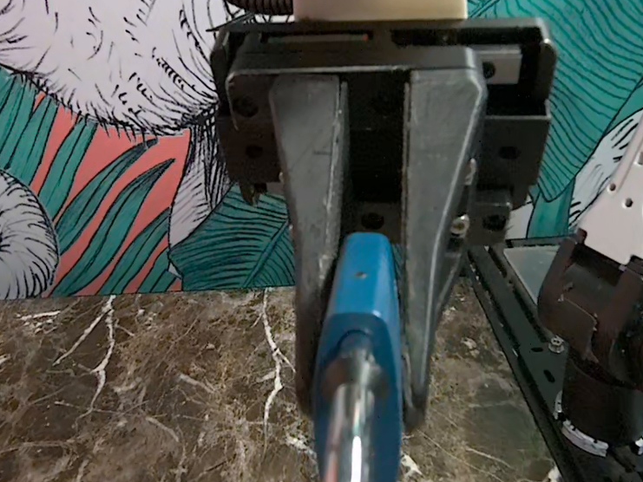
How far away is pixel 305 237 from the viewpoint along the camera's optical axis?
141mm

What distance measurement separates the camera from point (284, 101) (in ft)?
0.51

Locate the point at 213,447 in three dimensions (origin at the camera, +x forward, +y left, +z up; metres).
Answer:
(0.484, 0.086, -0.152)

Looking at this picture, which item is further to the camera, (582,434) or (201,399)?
(201,399)

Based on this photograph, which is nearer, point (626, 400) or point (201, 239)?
point (626, 400)

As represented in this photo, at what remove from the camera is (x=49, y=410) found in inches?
20.75

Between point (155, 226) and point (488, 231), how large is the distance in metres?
0.59

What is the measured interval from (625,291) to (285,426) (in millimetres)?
280

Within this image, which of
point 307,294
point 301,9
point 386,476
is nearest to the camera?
point 386,476

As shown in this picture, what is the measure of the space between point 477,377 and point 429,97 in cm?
43.2

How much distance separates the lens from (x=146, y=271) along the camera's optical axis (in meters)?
0.75

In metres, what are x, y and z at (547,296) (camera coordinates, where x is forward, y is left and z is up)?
(0.425, -0.164, -0.036)

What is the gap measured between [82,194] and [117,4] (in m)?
0.22

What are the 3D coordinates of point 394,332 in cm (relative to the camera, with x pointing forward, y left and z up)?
(11.1, -1.4, -1.6)

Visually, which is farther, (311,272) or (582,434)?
(582,434)

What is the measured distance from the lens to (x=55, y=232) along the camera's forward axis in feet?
2.38

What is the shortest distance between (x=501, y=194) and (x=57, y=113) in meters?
0.61

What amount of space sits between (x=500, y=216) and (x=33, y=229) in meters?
0.67

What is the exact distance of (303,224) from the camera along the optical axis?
0.14 m

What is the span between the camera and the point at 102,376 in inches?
22.17

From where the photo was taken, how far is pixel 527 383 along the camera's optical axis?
0.53 metres

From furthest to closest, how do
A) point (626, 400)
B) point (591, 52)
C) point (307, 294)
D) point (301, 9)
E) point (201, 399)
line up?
point (591, 52) > point (201, 399) > point (626, 400) > point (301, 9) > point (307, 294)

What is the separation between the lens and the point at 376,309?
0.353 feet
